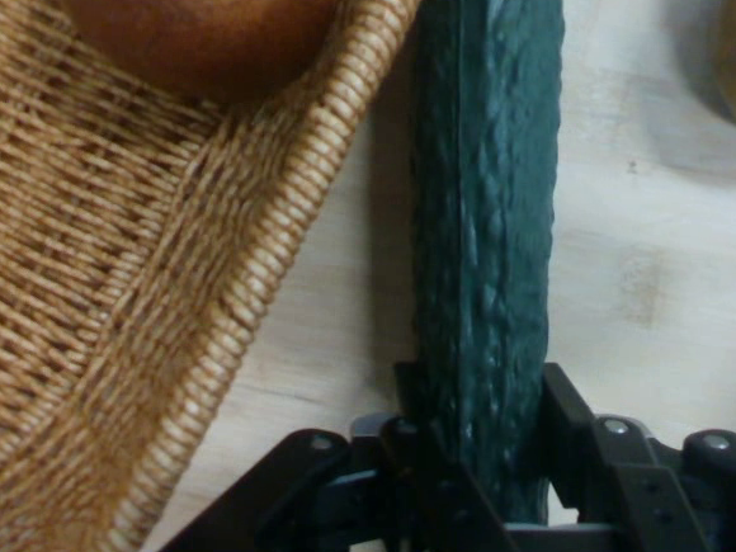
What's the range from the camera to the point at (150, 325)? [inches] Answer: 8.4
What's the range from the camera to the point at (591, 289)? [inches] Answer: 8.7
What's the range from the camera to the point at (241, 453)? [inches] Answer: 8.6
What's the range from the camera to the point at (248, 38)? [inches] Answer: 6.7
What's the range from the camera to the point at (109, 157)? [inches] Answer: 8.6
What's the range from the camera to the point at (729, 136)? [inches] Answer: 8.8
